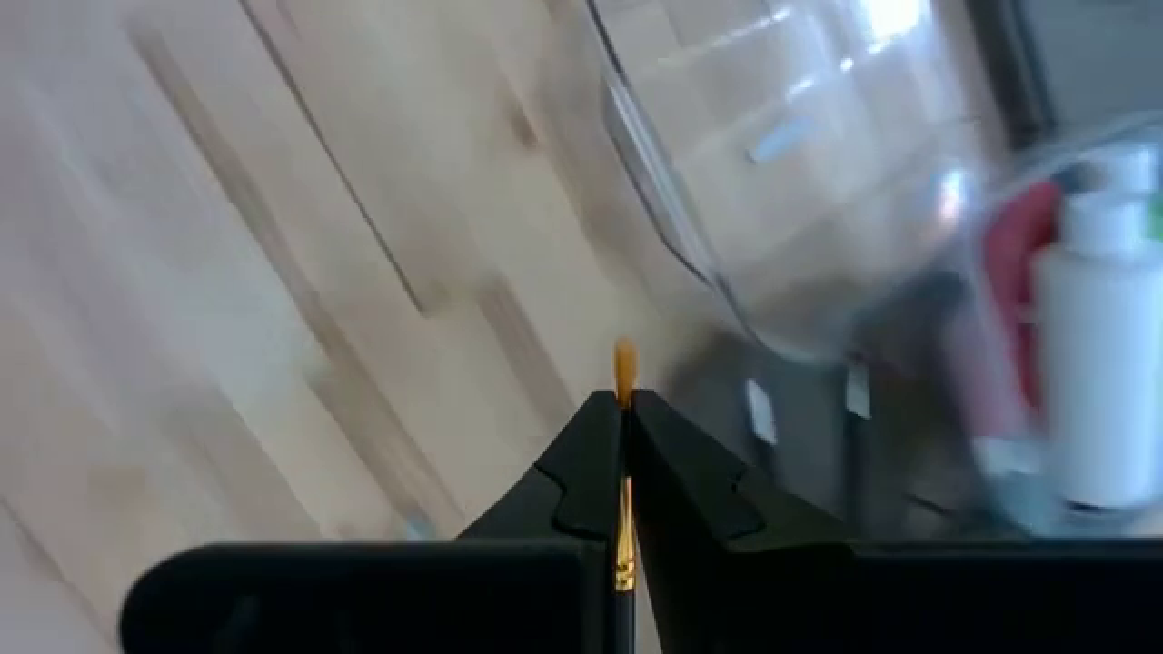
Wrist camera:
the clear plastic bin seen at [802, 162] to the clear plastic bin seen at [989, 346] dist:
13.1cm
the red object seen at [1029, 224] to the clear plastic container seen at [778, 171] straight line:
12.8cm
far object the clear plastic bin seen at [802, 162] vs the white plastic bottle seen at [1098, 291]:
the clear plastic bin
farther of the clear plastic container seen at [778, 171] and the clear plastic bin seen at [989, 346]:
the clear plastic container
